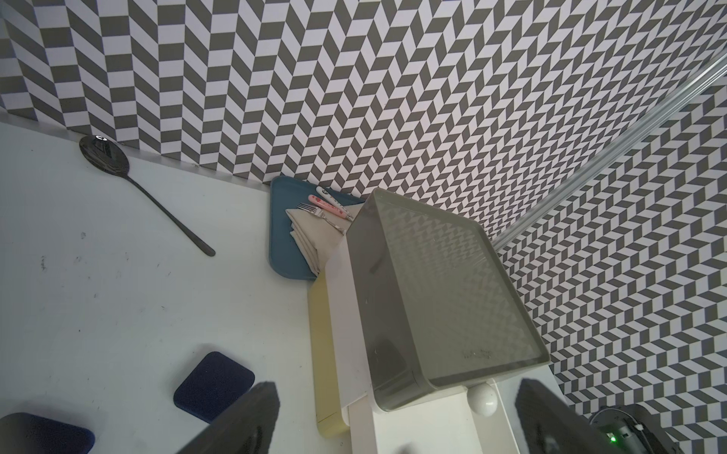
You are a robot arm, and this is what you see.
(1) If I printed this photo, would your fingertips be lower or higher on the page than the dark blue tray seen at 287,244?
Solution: Lower
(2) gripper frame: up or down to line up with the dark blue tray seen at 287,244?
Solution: Down
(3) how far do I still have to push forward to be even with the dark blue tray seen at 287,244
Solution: 31.6 cm
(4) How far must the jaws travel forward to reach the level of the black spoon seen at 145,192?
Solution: 27.3 cm
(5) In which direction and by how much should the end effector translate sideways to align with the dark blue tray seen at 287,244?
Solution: Left 16.0 cm
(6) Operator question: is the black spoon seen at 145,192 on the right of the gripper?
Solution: No
